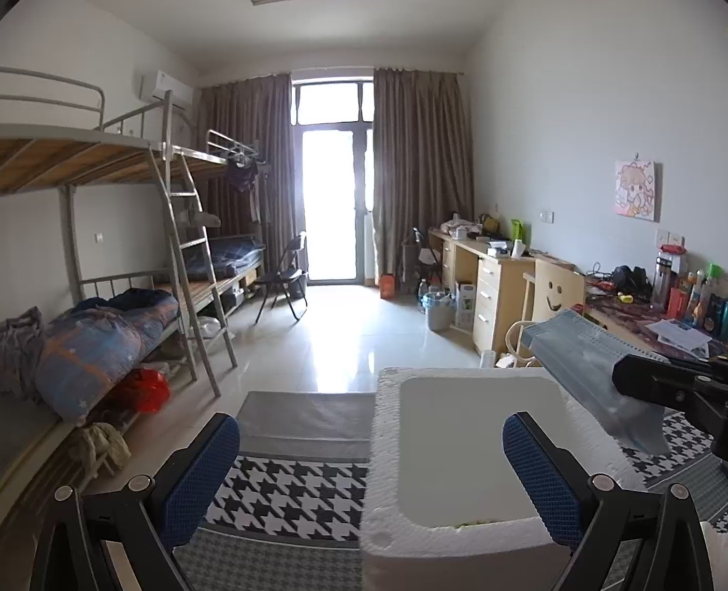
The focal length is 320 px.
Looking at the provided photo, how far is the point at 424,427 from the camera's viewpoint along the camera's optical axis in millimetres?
256

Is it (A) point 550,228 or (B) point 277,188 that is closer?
(A) point 550,228

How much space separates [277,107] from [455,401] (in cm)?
392.8

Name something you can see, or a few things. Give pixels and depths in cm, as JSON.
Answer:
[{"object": "white foam box", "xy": [384, 479], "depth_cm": 15.2}]

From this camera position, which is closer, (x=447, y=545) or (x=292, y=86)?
(x=447, y=545)

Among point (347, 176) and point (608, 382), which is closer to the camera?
point (608, 382)

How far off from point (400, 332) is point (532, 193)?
158.9 cm

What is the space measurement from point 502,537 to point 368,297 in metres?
3.396

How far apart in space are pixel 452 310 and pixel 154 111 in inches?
140.45

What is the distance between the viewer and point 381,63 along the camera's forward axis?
3116 millimetres

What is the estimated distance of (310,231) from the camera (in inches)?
149.61

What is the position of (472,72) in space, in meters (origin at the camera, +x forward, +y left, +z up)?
(2.973, -1.257, 2.703)

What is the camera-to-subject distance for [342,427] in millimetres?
424

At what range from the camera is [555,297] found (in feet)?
3.685

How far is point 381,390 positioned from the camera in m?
0.239

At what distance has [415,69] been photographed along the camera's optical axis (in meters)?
3.148

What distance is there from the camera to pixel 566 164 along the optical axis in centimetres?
169.8

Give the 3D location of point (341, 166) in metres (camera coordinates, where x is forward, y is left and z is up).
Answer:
(3.619, 0.276, 1.554)
